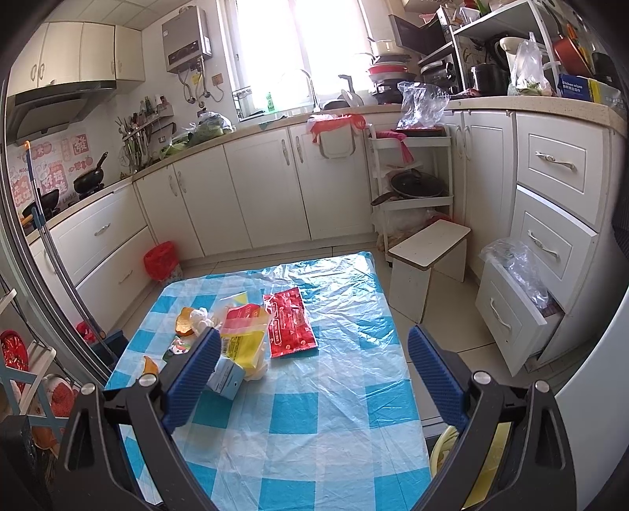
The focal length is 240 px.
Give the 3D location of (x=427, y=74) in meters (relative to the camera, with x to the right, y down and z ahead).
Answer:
(0.717, -1.199, 1.060)

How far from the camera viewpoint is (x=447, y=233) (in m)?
0.847

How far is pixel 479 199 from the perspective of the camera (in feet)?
2.431

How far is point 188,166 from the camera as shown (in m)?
1.206

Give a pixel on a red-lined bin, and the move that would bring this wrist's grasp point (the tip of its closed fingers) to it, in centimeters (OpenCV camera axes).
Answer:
(159, 261), offset (-97.5, -4.9, 116.1)

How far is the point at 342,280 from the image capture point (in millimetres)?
440

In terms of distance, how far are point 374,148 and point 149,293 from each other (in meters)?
1.603

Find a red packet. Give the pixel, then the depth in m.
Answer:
[291,322], 0.369 m

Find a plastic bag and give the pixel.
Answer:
(526, 274)

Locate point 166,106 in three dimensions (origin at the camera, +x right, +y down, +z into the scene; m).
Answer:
(-1.202, -1.268, 1.372)

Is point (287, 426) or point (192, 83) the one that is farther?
point (192, 83)

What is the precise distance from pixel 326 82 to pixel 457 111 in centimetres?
108.0

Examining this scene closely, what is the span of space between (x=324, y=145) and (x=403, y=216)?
497mm

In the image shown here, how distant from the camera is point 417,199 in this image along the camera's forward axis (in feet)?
3.213

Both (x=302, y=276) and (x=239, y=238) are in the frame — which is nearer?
(x=302, y=276)

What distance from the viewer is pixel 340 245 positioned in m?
1.420

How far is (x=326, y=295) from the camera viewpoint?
16.37 inches

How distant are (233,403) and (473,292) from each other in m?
1.010

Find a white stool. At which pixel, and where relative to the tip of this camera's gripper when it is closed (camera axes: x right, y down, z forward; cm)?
(428, 251), offset (39.2, -7.6, 64.1)

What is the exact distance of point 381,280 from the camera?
111.3cm

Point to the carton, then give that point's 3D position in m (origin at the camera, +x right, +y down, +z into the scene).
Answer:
[226,377], at (-0.105, 0.135, 0.250)

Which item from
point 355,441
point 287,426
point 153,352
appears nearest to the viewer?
point 355,441
